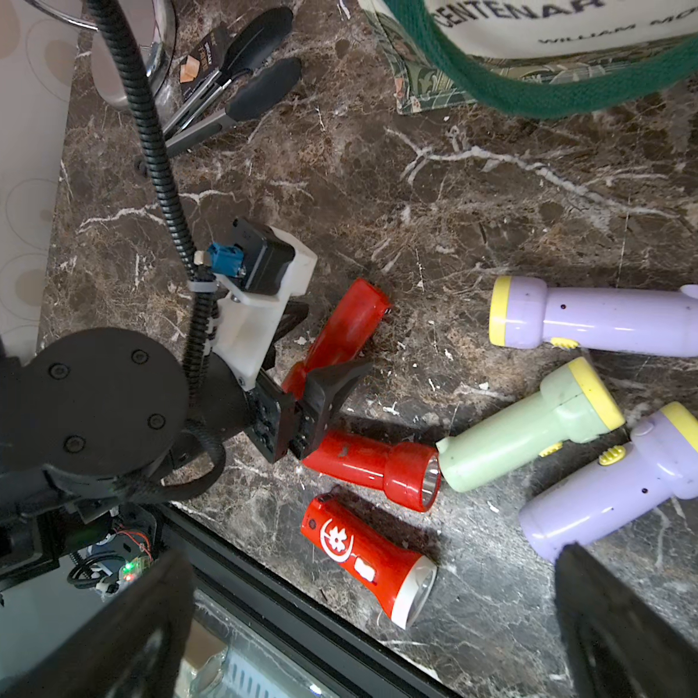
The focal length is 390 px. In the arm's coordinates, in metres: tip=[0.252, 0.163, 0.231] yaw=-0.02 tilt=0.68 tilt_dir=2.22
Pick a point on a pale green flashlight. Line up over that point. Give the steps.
Pale green flashlight: pixel (523, 444)
Spot straight below the gripper: (500, 441)
Offset right in the picture ≈ 0.015 m
Offset up in the picture ≈ 0.000 m
Picture right, in the arm's axes = (cos(yaw), sin(yaw)) = (cos(-0.02), sin(-0.02)) = (1.000, -0.020)
Picture up, in the arm's axes = (-sin(yaw), cos(yaw)) = (0.020, 1.000)
Move = offset right * picture right + offset up * picture up = 0.015 * (1.000, -0.020) + 0.000 * (0.020, 1.000) = (0.015, 0.000) m
Target = tip + move = (0.252, 0.163) + (0.015, 0.000) = (0.267, 0.163) m
Distance to move = sqrt(0.015^2 + 0.000^2) = 0.015 m
Lined up already (within 0.02 m)? 0.015 < 0.02, so yes
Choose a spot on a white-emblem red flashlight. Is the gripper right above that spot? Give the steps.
White-emblem red flashlight: pixel (363, 559)
Spot straight below the gripper: (500, 441)
Offset right in the picture ≈ -0.105 m
Offset up in the picture ≈ -0.094 m
Picture right, in the arm's axes = (cos(yaw), sin(yaw)) = (cos(-0.02), sin(-0.02)) = (1.000, -0.020)
Picture up, in the arm's axes = (-sin(yaw), cos(yaw)) = (0.020, 1.000)
Move = offset right * picture right + offset up * picture up = -0.105 * (1.000, -0.020) + (-0.094) * (0.020, 1.000) = (-0.107, -0.092) m
Target = tip + move = (0.252, 0.163) + (-0.107, -0.092) = (0.145, 0.071) m
Distance to move = sqrt((-0.107)^2 + (-0.092)^2) = 0.141 m
Lined up (within 0.02 m)? 0.141 >= 0.02, so no
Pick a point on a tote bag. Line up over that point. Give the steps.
Tote bag: pixel (493, 42)
Spot straight below the gripper: (500, 441)
Offset right in the picture ≈ 0.013 m
Offset up in the picture ≈ 0.189 m
Picture right, in the arm's axes = (cos(yaw), sin(yaw)) = (cos(-0.02), sin(-0.02)) = (1.000, -0.020)
Picture up, in the arm's axes = (-sin(yaw), cos(yaw)) = (0.020, 1.000)
Move = offset right * picture right + offset up * picture up = 0.013 * (1.000, -0.020) + 0.189 * (0.020, 1.000) = (0.017, 0.189) m
Target = tip + move = (0.252, 0.163) + (0.017, 0.189) = (0.269, 0.352) m
Distance to move = sqrt(0.017^2 + 0.189^2) = 0.190 m
Lined up already (within 0.02 m)? 0.190 >= 0.02, so no
